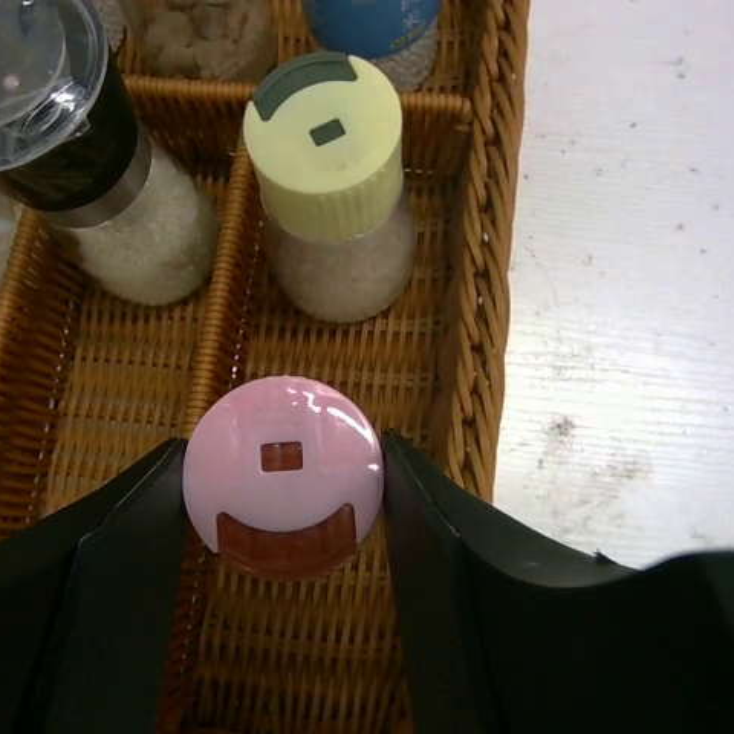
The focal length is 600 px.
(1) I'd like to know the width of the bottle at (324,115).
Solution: ~4 centimetres.
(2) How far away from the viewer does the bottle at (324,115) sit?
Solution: ~17 centimetres.
